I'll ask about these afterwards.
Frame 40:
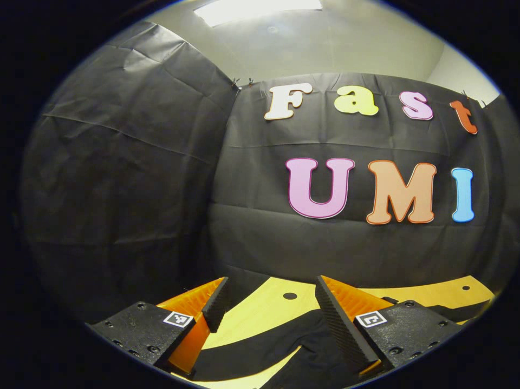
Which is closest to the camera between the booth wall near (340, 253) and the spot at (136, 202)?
spot at (136, 202)
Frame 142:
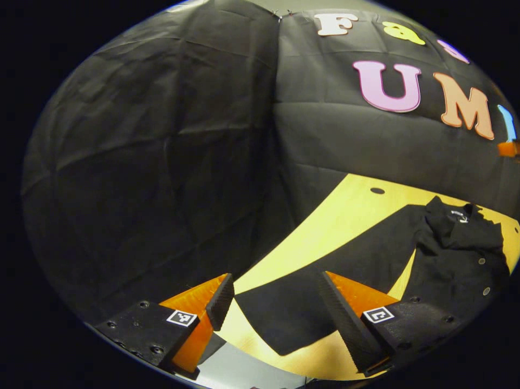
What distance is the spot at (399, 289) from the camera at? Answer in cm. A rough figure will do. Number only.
15
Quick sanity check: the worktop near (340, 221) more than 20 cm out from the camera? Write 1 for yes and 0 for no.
1
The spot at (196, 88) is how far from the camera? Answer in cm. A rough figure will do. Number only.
40
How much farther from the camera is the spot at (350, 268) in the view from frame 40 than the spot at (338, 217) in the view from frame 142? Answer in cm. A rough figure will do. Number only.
23
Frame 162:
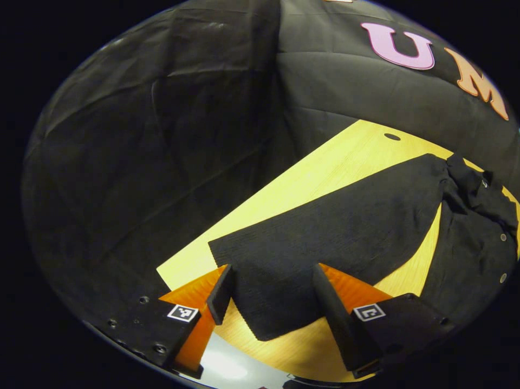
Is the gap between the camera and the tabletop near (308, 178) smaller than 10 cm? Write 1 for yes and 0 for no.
0
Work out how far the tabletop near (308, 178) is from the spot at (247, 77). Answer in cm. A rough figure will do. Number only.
52
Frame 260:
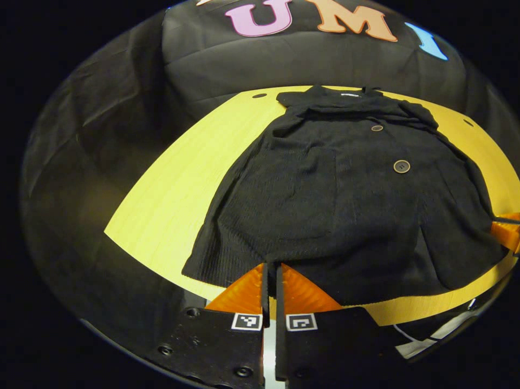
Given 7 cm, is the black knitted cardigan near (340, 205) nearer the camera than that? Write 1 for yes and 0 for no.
0
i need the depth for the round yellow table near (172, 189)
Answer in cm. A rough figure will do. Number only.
25
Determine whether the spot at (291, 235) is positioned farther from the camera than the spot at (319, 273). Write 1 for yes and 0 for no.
1
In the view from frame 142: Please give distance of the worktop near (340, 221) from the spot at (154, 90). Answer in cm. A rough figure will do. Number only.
59
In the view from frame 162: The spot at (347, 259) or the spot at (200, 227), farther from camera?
spot at (200, 227)
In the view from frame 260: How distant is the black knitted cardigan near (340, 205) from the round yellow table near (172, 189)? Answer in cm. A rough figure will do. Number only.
24
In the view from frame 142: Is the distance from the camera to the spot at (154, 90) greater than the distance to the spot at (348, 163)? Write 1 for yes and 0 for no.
0
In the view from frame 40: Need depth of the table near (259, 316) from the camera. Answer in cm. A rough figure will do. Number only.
39
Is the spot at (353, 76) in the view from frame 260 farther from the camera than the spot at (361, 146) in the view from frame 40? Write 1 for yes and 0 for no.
0
